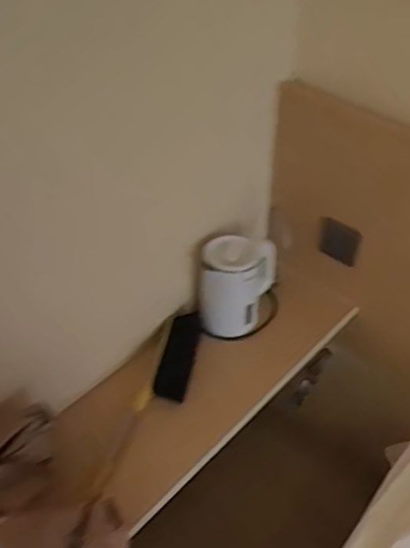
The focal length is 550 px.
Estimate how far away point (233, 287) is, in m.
1.029
